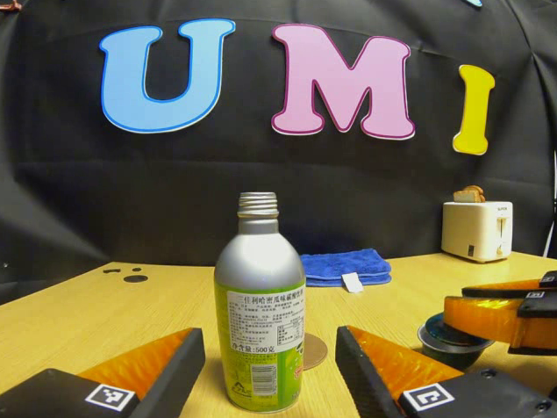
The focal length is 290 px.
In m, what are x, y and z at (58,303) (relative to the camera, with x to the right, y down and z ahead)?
(-0.365, 0.183, 0.337)

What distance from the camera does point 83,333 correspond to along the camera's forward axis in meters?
0.269

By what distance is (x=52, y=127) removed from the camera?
46.6 centimetres

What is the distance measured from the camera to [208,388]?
20.9cm

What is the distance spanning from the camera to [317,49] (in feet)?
1.710

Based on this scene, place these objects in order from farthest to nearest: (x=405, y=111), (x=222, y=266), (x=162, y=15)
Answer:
(x=405, y=111) > (x=162, y=15) > (x=222, y=266)

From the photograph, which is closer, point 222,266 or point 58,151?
point 222,266

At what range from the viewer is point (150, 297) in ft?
1.408

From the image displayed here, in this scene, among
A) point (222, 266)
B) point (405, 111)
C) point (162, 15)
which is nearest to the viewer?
point (222, 266)

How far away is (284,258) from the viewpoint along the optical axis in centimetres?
17.2

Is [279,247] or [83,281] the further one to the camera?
[83,281]

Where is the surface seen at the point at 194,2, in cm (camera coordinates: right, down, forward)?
(-18.5, -52.9, 44.7)

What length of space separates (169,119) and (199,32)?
23.1 cm

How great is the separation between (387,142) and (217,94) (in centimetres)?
40.1

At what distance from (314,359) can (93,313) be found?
0.324 meters

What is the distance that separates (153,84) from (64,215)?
40.0 centimetres

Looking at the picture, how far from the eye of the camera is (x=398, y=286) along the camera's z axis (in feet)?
1.597

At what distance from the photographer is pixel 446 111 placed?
61.7cm

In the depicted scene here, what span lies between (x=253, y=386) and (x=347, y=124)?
56.5cm

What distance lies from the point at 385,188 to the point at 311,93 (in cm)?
30.7

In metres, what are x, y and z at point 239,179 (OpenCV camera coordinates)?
(-0.082, -0.069, 0.577)

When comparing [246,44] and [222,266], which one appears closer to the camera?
[222,266]

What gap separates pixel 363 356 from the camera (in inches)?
4.23
